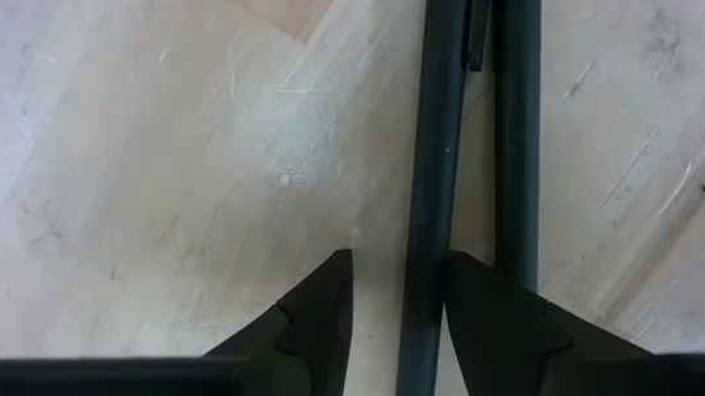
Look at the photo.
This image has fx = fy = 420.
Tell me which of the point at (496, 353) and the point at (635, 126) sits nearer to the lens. the point at (496, 353)
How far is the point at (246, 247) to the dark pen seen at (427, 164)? 48mm
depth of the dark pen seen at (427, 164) 98mm
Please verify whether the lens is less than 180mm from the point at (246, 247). yes
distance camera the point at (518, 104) 94mm
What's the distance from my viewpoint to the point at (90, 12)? 98mm
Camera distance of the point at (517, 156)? 95mm
